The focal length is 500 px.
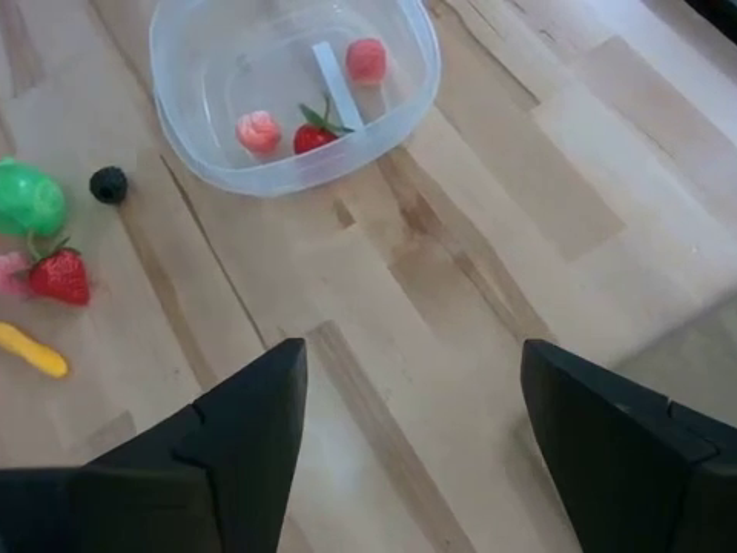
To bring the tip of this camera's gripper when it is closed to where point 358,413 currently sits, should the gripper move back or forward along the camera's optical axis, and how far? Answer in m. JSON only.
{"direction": "forward", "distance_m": 0.172}

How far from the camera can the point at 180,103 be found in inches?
14.04

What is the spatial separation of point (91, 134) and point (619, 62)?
37.7 centimetres

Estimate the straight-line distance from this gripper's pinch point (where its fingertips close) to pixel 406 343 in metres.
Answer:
0.183

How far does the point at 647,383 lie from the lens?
0.854 ft

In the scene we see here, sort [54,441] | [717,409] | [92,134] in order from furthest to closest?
[92,134] > [54,441] > [717,409]

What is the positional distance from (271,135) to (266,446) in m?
0.275

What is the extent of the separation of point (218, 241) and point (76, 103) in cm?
17.4

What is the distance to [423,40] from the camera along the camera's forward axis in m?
0.318

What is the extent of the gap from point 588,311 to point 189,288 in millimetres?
243

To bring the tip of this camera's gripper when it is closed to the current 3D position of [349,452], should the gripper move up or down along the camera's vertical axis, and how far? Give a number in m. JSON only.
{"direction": "down", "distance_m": 0.078}

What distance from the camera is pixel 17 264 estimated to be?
31.5 cm

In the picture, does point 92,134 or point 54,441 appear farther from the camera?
point 92,134

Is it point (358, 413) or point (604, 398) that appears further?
point (358, 413)

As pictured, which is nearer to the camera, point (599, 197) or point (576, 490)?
point (576, 490)

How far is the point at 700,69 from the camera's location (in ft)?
1.051

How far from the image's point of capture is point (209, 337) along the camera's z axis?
307mm

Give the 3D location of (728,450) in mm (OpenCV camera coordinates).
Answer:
(44, 21, 59)

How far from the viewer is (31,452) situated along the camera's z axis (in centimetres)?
29.9

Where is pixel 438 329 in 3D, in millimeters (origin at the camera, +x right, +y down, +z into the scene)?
(41, 31, 291)

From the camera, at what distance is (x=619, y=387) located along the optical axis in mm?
79

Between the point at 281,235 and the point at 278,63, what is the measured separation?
0.136 meters

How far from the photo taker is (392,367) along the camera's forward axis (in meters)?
0.287

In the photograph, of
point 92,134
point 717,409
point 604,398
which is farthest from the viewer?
point 92,134

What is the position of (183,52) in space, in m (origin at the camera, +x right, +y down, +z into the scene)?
(-0.133, -0.161, 0.360)

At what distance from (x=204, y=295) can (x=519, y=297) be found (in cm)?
19.3

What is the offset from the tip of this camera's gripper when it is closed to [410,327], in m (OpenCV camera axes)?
(0.012, 0.011, 0.184)
